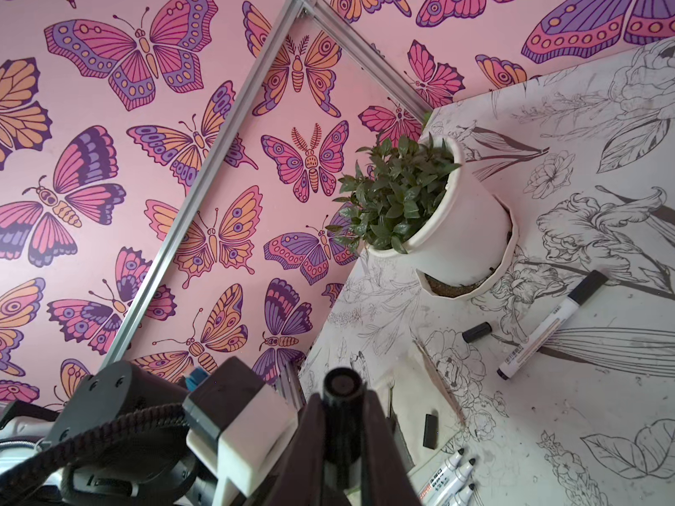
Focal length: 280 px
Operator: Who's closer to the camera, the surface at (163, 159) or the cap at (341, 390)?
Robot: The cap at (341, 390), it seems.
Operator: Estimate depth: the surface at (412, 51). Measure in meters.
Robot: Roughly 0.585 meters.
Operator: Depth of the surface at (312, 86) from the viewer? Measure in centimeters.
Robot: Depth: 65.0 centimeters.
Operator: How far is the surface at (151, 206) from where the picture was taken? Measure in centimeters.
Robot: Close to 60.6 centimeters.
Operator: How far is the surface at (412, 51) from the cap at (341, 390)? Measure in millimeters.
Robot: ~680 millimeters
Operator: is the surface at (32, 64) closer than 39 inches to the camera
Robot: Yes.
